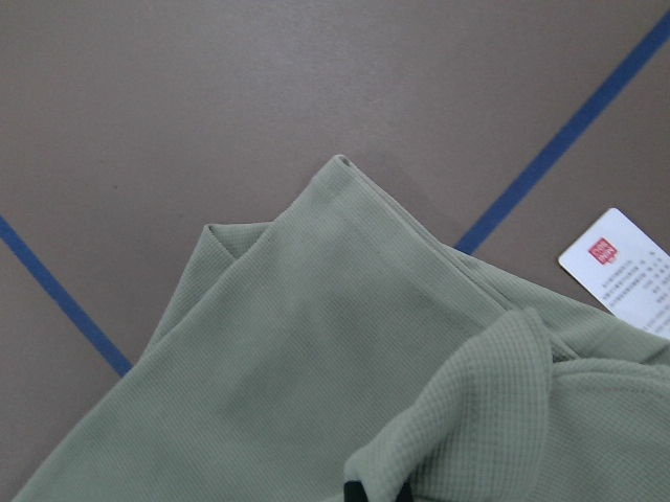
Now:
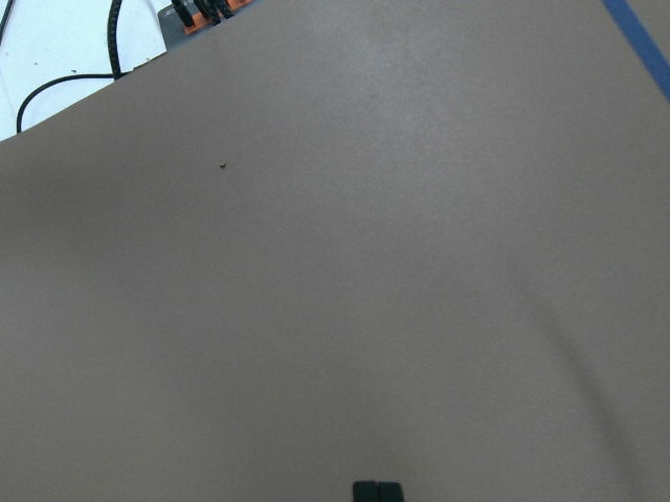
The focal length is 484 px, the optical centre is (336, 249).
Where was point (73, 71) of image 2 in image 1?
out of view
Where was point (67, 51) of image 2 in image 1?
out of view
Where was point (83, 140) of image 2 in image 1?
out of view
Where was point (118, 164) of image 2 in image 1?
out of view
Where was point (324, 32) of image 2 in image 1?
out of view
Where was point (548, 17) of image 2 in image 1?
out of view
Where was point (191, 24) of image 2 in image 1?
out of view
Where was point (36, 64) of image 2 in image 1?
out of view
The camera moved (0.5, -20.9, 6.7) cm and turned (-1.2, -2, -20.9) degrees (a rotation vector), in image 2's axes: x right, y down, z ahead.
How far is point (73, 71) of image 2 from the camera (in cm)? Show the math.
Match in image 1: out of view, so can't triangulate
Depth by eye ~ 41.3 cm
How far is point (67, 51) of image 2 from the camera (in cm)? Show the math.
Match in image 1: out of view, so can't triangulate
Depth by eye ~ 41.8 cm
